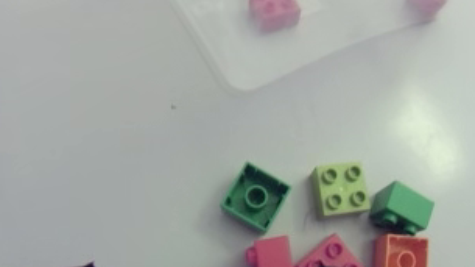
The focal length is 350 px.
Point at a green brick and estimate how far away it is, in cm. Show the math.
Pixel: (256, 195)
Endpoints: (232, 184), (278, 211)
Span in the image = √((278 - 232)² + (211 - 184)²) = 53 px
Actual span ≈ 3.3 cm
Depth = focal length · actual span / span in the image = 350 · 3.3 / 53 = 21.8 cm
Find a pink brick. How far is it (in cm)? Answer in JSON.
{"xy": [270, 256], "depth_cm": 18.7}
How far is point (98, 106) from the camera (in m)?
0.255
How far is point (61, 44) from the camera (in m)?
0.276
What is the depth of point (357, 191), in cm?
20.0
